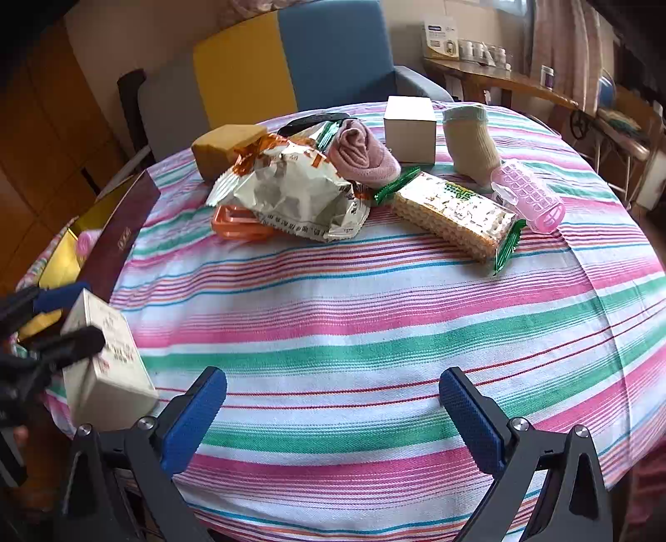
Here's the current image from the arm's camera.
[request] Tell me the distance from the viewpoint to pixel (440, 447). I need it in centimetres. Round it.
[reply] The depth at pixel (440, 447) is 9 cm.
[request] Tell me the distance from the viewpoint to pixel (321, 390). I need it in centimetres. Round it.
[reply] The depth at pixel (321, 390) is 12 cm.
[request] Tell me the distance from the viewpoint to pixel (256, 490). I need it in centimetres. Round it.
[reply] The depth at pixel (256, 490) is 9 cm.
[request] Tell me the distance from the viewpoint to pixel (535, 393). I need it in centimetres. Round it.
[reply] The depth at pixel (535, 393) is 9 cm.
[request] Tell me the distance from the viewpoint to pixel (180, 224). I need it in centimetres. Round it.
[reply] The depth at pixel (180, 224) is 24 cm.
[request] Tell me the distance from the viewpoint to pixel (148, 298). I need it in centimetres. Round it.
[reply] The depth at pixel (148, 298) is 18 cm.
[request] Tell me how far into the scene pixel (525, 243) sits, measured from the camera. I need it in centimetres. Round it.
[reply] The distance between the camera and pixel (525, 243) comes out to 15 cm.
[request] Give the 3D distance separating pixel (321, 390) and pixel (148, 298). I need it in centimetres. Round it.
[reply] Measured in 3D, the distance from pixel (321, 390) to pixel (148, 298) is 17 cm.
